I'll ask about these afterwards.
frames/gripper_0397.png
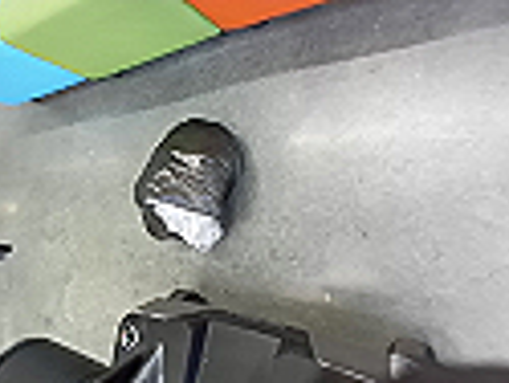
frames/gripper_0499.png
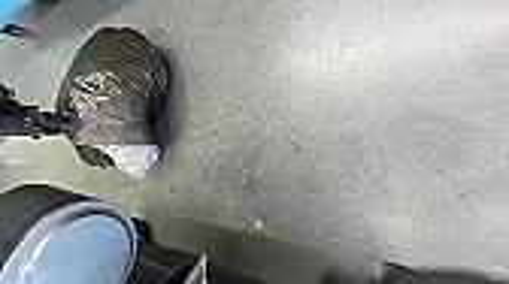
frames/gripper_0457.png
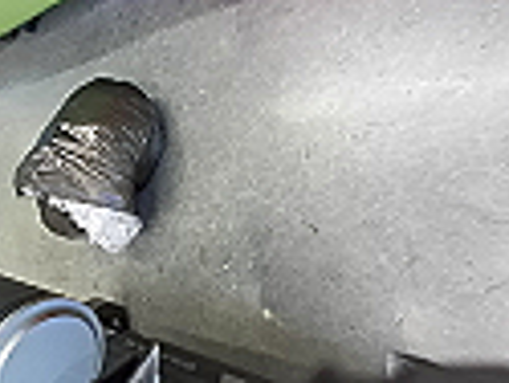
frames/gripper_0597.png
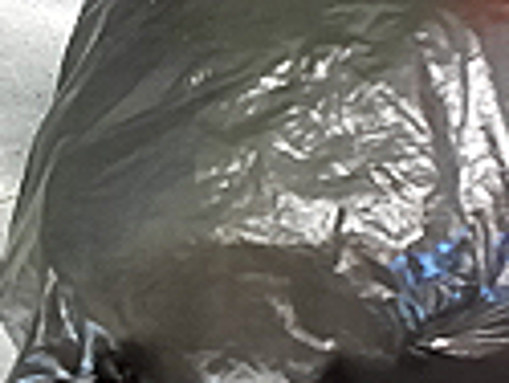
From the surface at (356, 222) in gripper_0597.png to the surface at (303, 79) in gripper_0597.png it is 5 cm.
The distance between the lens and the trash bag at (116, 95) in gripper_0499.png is 59 cm.
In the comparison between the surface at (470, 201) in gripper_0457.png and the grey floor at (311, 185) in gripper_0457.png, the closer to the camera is the surface at (470, 201) in gripper_0457.png.
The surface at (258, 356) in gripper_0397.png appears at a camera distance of 72 cm.
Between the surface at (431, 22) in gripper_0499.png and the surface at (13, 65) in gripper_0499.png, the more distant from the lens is the surface at (13, 65) in gripper_0499.png.
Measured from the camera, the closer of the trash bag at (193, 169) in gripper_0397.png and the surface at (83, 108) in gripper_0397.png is the trash bag at (193, 169) in gripper_0397.png.
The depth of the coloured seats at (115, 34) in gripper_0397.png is 102 cm.
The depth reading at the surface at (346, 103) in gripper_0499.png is 45 cm.
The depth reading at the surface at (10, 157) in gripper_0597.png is 22 cm.
